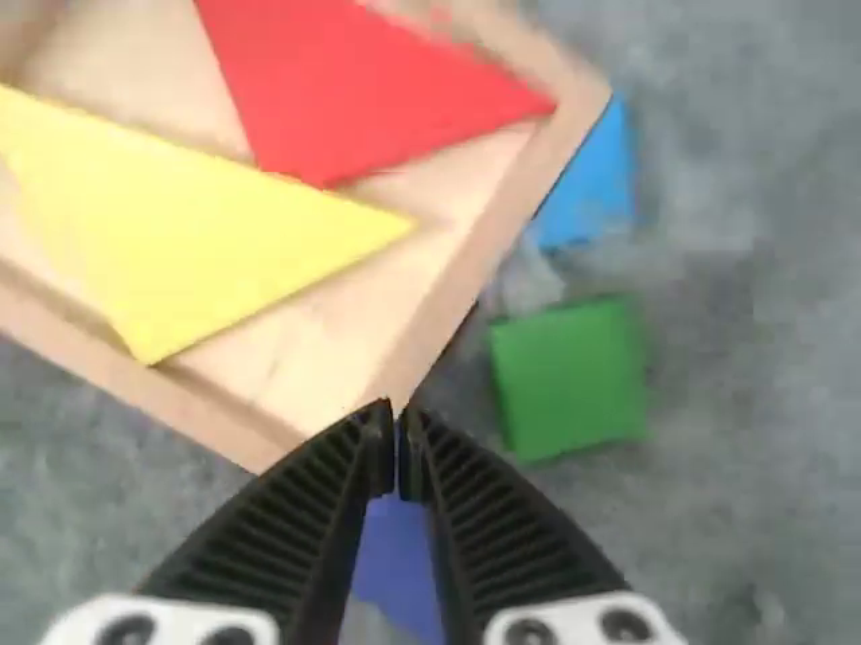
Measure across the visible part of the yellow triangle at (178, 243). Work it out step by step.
True span ≈ 4.9 cm
Edges: (140, 362), (207, 155)
Span in the image = sqrt((207 - 140)^2 + (362 - 155)^2) = 218 px
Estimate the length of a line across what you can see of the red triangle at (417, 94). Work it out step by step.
True span ≈ 7.1 cm
Edges: (232, 94), (545, 94)
Span in the image = 545 - 232 = 313 px
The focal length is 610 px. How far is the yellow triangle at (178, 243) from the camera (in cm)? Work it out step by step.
Distance = focal length * true span / span in the image = 610 * 4.9 / 218 = 13.7 cm
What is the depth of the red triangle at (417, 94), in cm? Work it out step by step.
Distance = focal length * true span / span in the image = 610 * 7.1 / 313 = 13.8 cm
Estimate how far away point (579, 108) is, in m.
0.143
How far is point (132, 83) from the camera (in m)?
0.135
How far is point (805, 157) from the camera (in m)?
0.159
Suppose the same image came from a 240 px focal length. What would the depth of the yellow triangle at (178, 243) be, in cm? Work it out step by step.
Distance = focal length * true span / span in the image = 240 * 4.9 / 218 = 5.4 cm
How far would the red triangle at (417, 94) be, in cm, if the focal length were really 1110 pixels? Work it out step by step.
Distance = focal length * true span / span in the image = 1110 * 7.1 / 313 = 25.2 cm
